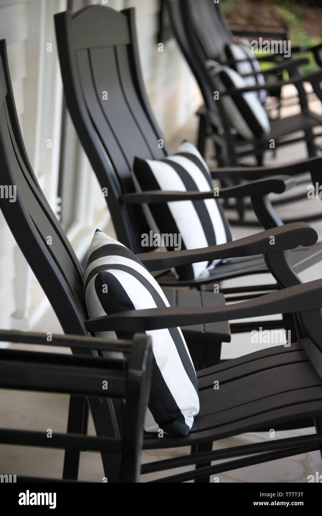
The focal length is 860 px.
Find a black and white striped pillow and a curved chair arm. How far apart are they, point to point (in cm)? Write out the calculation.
Black and white striped pillow: pixel (168, 344), depth ≈ 183.2 cm
Curved chair arm: pixel (236, 247), depth ≈ 212.2 cm
Difference across the image ≈ 27.0 cm
Depth difference = 212.2 - 183.2 = 29.0 cm
Straight-line distance = sqrt(difference across the image^2 + depth difference^2) = sqrt(27.0^2 + 29.0^2) = 39.6 cm
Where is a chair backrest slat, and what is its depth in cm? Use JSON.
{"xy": [108, 106], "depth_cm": 267.5}
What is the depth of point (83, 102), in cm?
247.2
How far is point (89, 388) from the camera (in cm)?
142.8
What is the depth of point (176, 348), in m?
1.848
